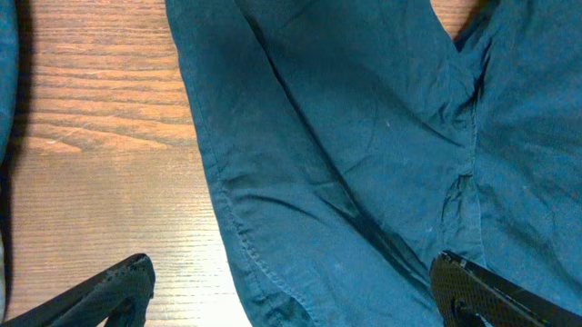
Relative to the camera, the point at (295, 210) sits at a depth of 27.3 cm.
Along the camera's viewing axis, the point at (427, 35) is 28.5 cm out.
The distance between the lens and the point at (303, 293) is 27.6 cm.
